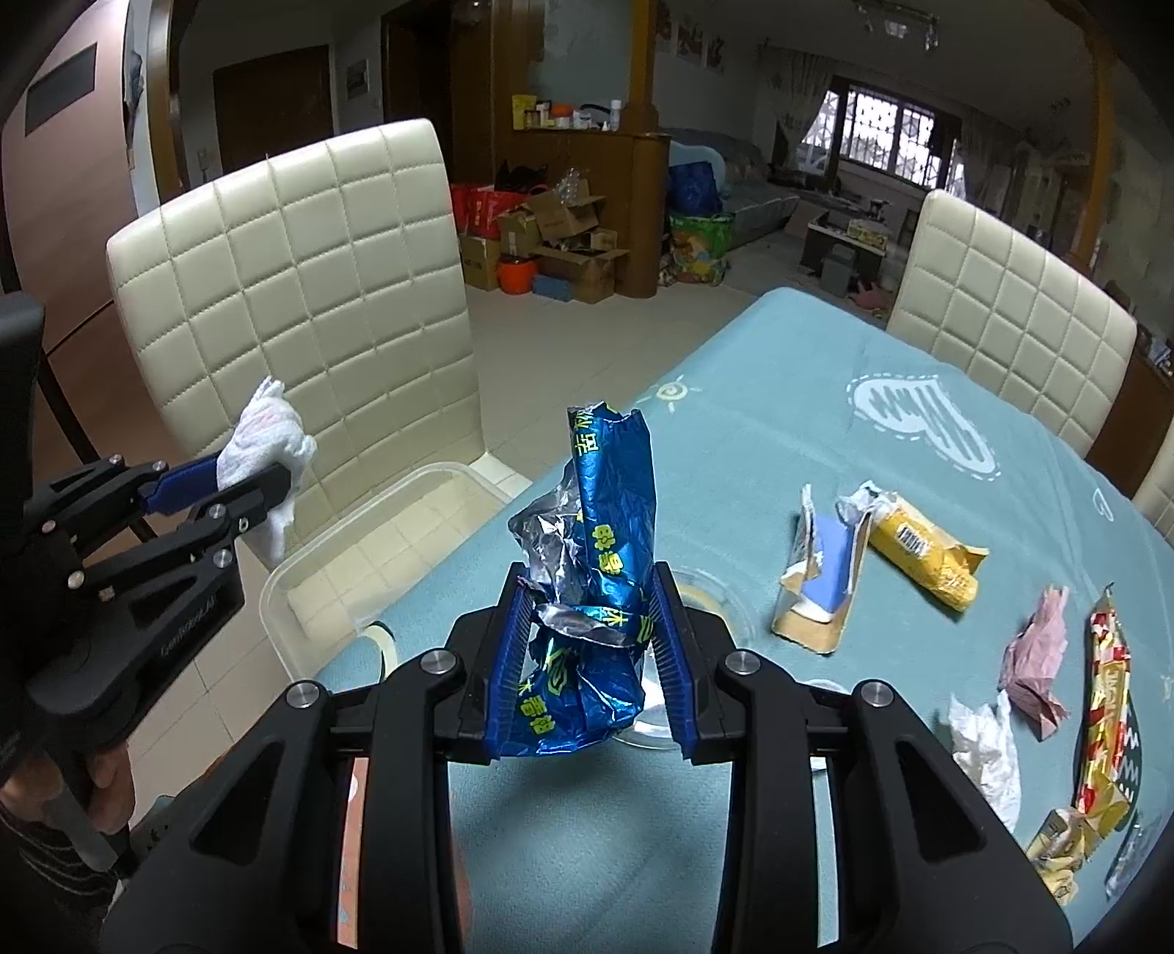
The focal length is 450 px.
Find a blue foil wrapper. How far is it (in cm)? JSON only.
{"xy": [580, 693], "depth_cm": 10.3}
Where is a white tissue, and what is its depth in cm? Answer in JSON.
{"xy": [271, 435], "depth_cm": 15.7}
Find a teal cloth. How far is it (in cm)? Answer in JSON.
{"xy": [596, 849], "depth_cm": 12.4}
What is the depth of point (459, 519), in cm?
51.3
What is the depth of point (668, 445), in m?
0.28
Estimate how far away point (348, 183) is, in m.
0.36
